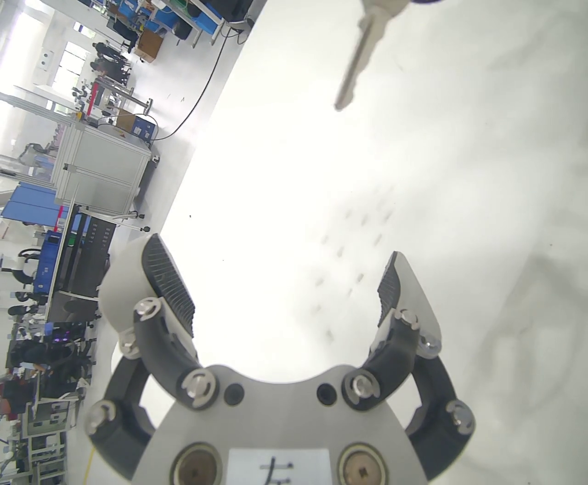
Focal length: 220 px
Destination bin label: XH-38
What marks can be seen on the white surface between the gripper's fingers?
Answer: There is a cluster of small, faint grey smudges on it.
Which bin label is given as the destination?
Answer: XH-38
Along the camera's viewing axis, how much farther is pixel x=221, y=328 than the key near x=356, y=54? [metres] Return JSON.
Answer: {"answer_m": 0.06}
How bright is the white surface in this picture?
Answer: Very bright, almost washed out.
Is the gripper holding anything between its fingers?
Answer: No, it's empty.
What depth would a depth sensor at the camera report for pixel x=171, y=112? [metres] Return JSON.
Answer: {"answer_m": 2.85}
